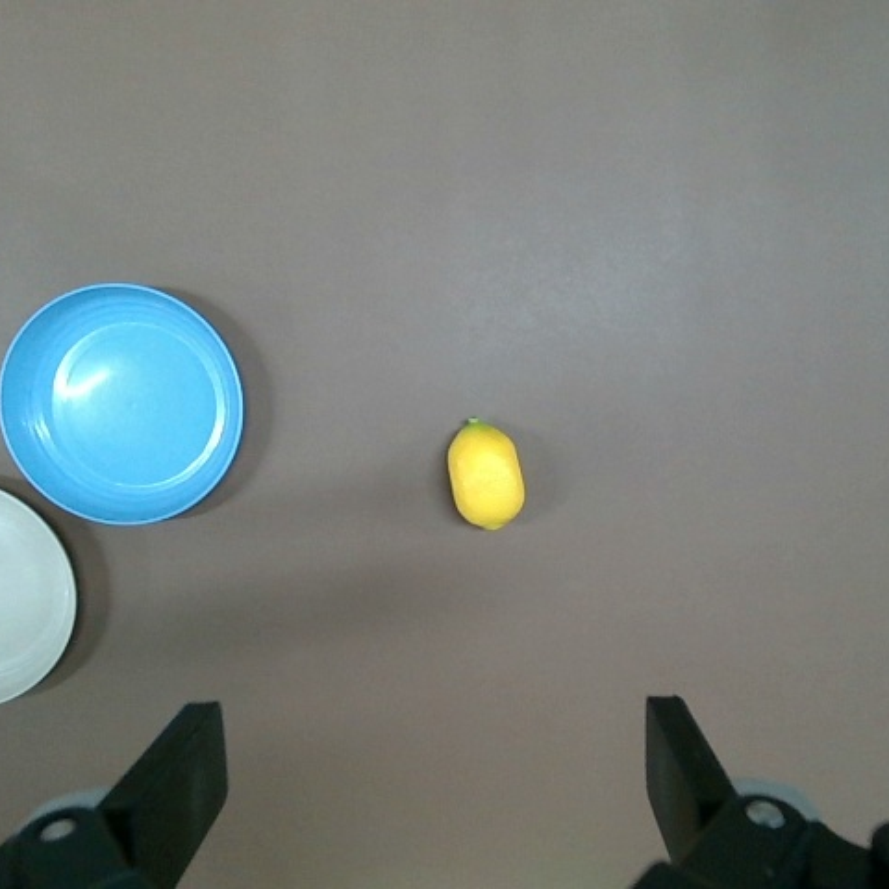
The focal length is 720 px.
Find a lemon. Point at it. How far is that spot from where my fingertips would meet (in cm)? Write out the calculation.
Where the fingertips would meet: pixel (436, 708), depth ≈ 16.4 cm
Lemon: pixel (482, 454), depth ≈ 56.4 cm
Forward = object depth - fingertip depth = 56.4 - 16.4 = 40.0 cm
Right of the fingertips ≈ 1.0 cm
Down from the fingertips ≈ -5.4 cm
Distance = sqrt(forward^2 + right^2 + down^2) = sqrt(40.0^2 + 1.0^2 + (-5.4)^2) = 40.4 cm
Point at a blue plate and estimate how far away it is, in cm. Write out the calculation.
Pixel: (119, 384)
Edges: (120, 284), (120, 523)
Apparent size = 523 - 284 = 239 px
Real size ≈ 19.6 cm
Distance = focal length * real size / apparent size = 720 * 19.6 / 239 = 59.0 cm
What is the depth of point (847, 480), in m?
0.63
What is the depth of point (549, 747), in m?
0.65
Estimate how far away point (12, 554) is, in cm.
60.5
